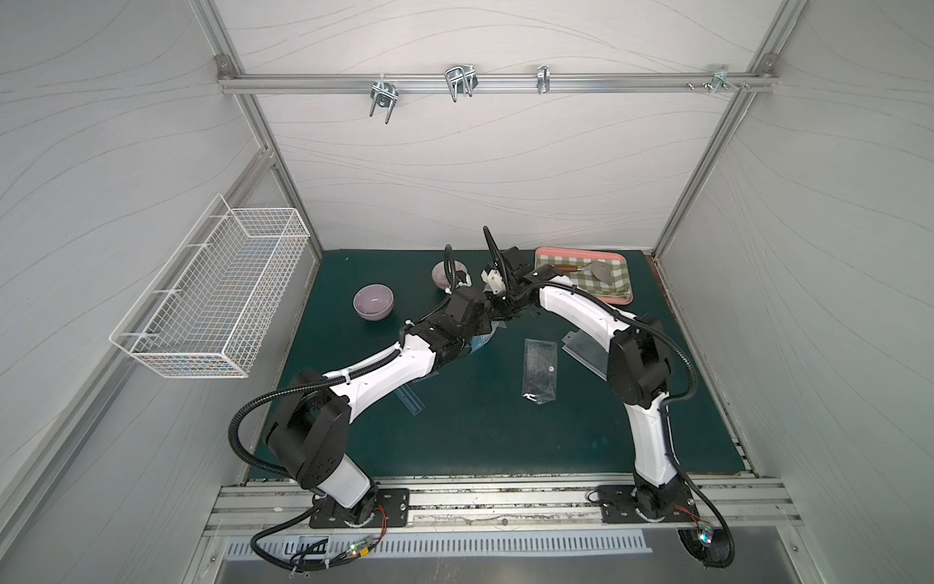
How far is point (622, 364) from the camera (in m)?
0.541
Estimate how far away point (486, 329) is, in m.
0.777
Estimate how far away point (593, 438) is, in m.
0.853
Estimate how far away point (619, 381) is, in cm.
56.3
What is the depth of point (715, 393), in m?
0.965
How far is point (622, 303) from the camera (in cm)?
111.3
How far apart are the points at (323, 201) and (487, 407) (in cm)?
78.5
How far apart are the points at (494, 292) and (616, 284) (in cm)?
50.1
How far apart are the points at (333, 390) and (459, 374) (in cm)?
51.8
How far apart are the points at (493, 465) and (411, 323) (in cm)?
40.2
